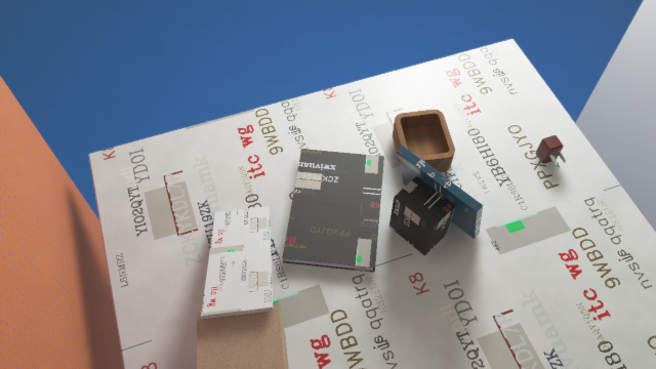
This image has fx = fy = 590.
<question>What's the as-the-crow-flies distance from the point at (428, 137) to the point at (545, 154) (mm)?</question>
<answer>165</answer>
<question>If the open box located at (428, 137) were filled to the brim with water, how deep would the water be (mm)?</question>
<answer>29</answer>
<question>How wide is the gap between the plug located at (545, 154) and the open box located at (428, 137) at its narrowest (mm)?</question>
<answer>125</answer>
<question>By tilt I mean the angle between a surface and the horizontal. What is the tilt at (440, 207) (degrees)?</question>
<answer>0</answer>
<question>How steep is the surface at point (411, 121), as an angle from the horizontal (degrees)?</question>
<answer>89</answer>
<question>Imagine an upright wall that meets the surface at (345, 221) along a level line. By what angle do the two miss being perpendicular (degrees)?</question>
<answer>0</answer>
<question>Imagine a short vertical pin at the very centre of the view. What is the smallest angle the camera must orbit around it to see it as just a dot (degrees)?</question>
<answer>33</answer>
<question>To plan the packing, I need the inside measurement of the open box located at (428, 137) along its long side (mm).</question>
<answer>71</answer>
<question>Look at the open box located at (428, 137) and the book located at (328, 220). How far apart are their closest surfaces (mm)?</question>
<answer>22</answer>
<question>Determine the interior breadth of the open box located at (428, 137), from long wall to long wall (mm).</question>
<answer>57</answer>
